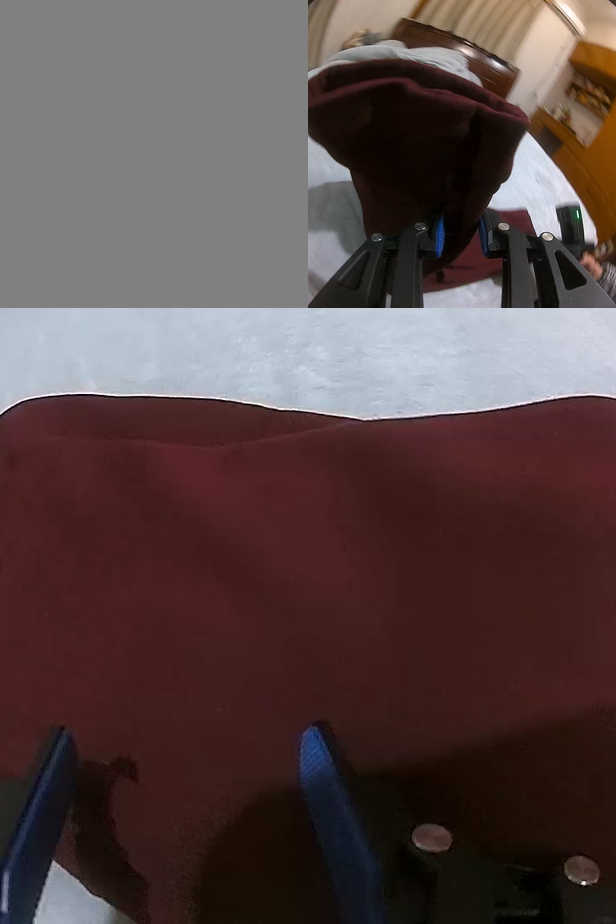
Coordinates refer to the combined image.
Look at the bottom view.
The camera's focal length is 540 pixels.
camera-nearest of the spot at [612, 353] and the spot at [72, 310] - the spot at [612, 353]
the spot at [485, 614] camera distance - 133 millimeters
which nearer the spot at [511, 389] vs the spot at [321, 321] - the spot at [511, 389]
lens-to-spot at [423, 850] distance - 76 millimeters
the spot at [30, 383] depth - 343 millimeters
